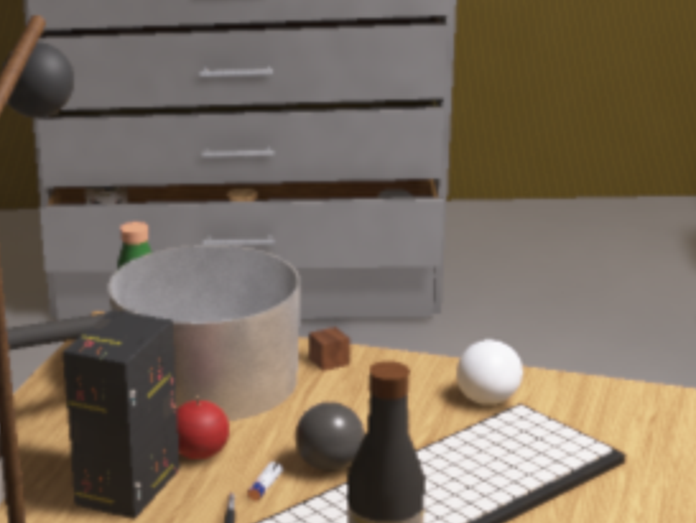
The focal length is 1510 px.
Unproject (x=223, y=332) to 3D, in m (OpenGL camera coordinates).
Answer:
(-0.122, -0.071, -1.491)

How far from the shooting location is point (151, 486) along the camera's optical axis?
1.386 m

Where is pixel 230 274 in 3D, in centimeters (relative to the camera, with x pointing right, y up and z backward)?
(-12.9, -1.4, -167.3)

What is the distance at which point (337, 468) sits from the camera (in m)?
1.429

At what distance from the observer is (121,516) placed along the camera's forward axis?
136.7 centimetres

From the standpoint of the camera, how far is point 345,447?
1416 millimetres

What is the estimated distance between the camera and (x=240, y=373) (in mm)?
1518

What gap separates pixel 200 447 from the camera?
56.60 inches

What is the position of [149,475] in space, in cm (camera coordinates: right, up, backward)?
(-18.2, -19.8, -137.7)

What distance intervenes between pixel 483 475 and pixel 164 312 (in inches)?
17.29

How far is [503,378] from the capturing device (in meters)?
1.543

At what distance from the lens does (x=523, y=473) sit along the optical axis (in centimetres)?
142.8

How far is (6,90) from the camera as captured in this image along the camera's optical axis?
1.044m
